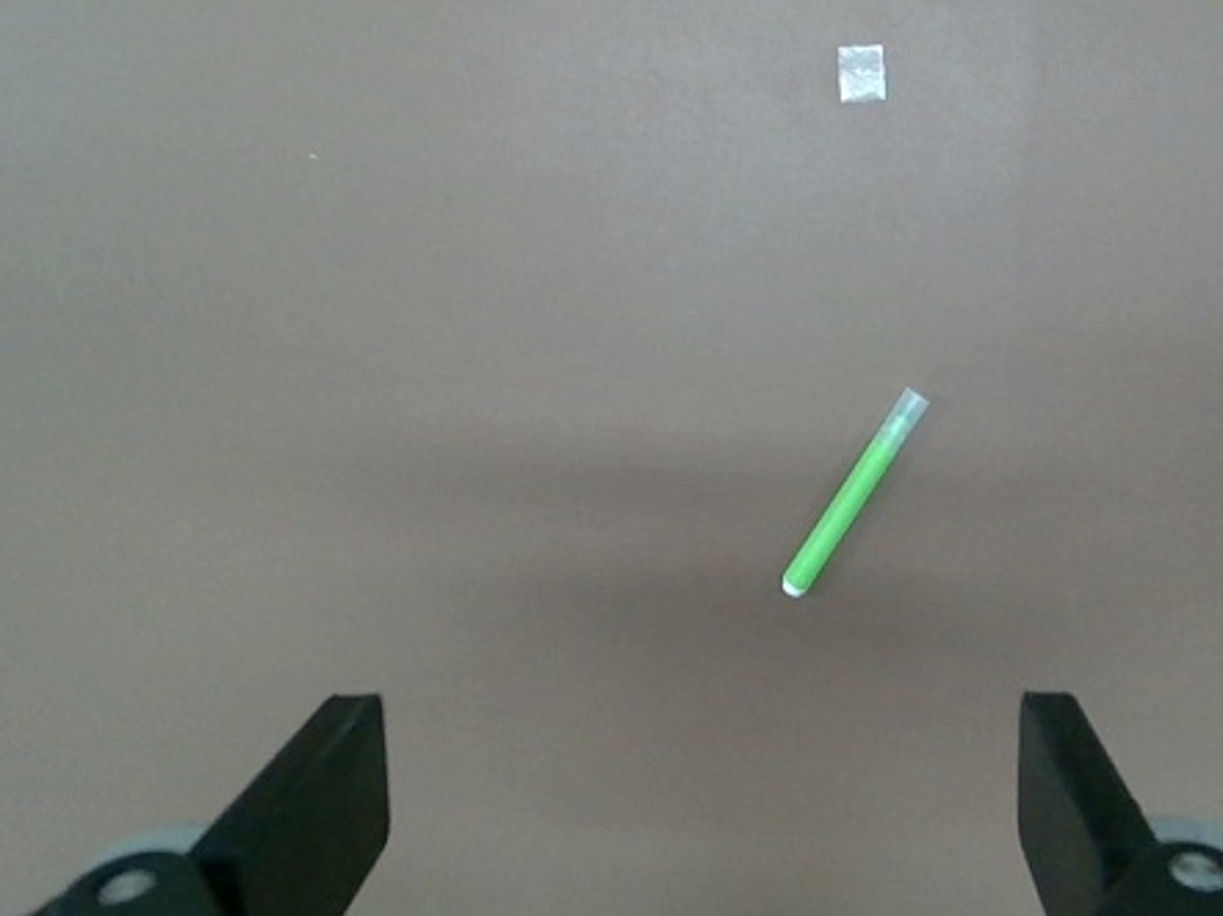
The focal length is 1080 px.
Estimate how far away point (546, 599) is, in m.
0.604
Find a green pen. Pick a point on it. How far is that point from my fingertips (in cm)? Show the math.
Where the fingertips would meet: at (705, 716), depth ≈ 16.4 cm
Green pen: at (908, 410), depth ≈ 59.1 cm
Ahead = object depth - fingertip depth = 59.1 - 16.4 = 42.7 cm
Right of the fingertips ≈ 8.5 cm
Down from the fingertips ≈ -0.7 cm
Total distance = √(ahead² + right² + down²) = √(42.7² + 8.5² + (-0.7)²) = 43.5 cm
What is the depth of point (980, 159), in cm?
58.2
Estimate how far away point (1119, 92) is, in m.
0.578
